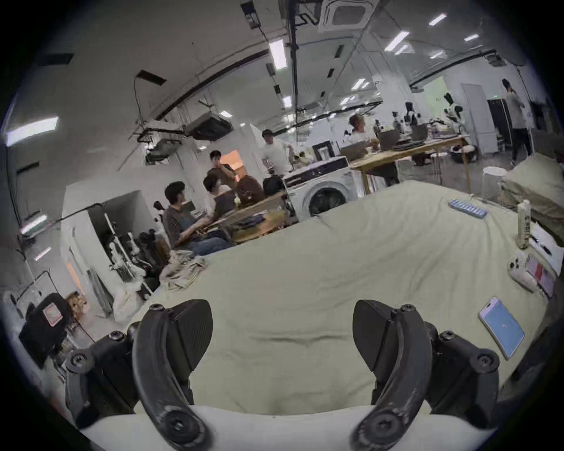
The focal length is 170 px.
[request] camera to the spot at (215, 147) distance pls
Use meters.
[reply] 5.79
[request] When you look at this picture and think about how far things are from the camera, which would you say is nearer, the spot at (245, 187) or the spot at (186, 143)?
[reply] spot at (245, 187)
[request] Please report the distance between the lens and the spot at (314, 146). Use meters.
[reply] 7.49
[request] Which of the spot at (295, 324) and the spot at (414, 124) is the camera farther from?
[reply] spot at (414, 124)
[request] Please report the distance between the lens and the spot at (374, 273). Use meters.
[reply] 0.42
[request] How far is the spot at (314, 146) located from the spot at (245, 187), in meters?
[reply] 7.22
